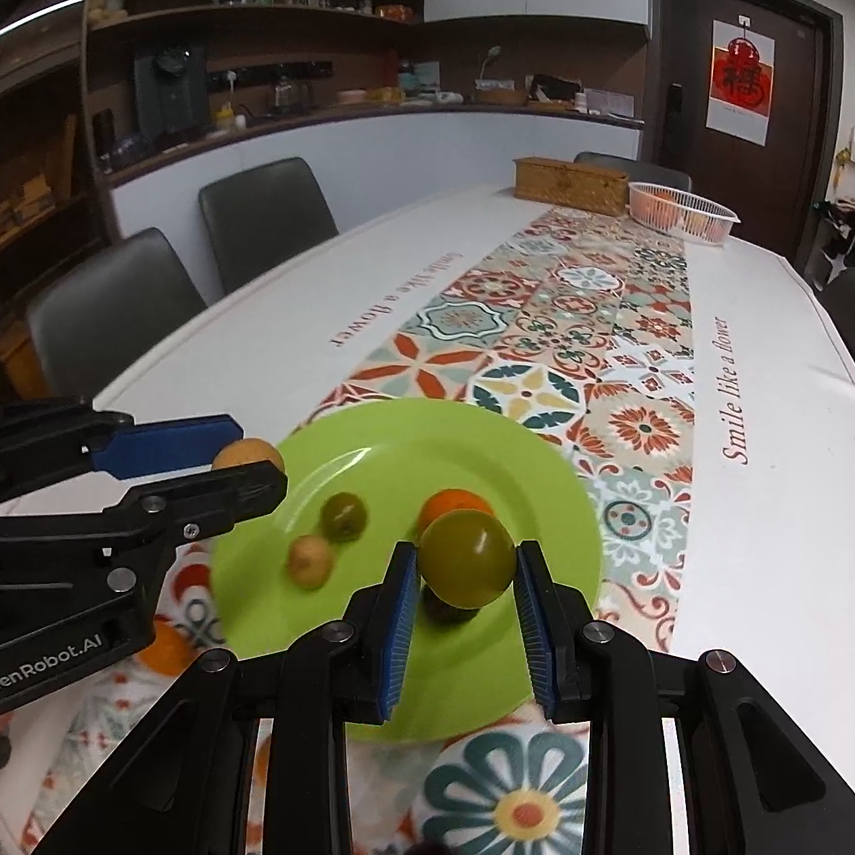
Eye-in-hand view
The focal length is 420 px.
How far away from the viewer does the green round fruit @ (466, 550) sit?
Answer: roughly 4.1 in
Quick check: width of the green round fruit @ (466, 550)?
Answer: roughly 1.0 in
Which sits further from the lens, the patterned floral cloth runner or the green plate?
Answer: the patterned floral cloth runner
